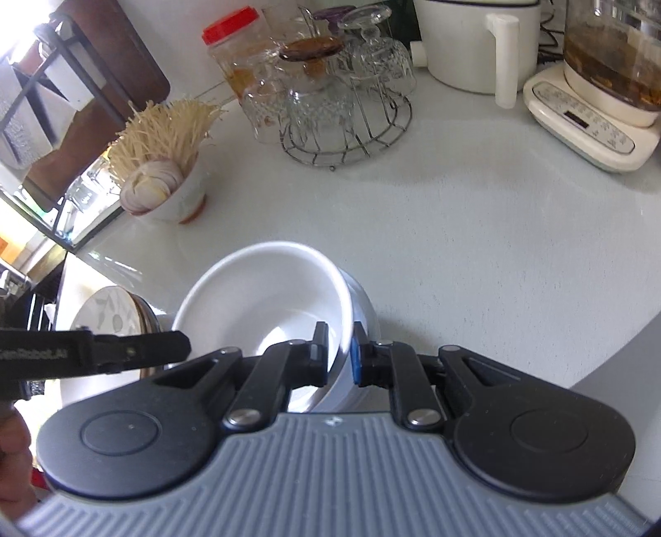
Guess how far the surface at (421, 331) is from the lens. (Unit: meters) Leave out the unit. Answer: 0.216
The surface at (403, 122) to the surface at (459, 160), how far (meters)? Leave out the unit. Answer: 0.088
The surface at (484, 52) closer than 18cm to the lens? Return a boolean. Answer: False
